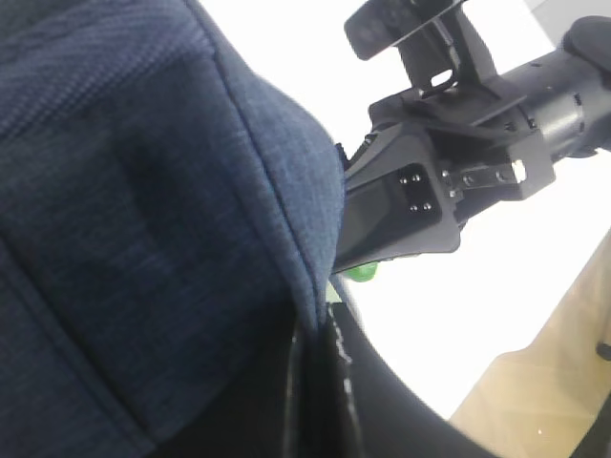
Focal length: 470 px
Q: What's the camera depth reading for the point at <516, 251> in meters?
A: About 0.538 meters
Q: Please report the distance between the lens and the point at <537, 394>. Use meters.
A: About 1.480 meters
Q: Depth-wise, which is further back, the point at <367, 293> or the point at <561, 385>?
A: The point at <561, 385>
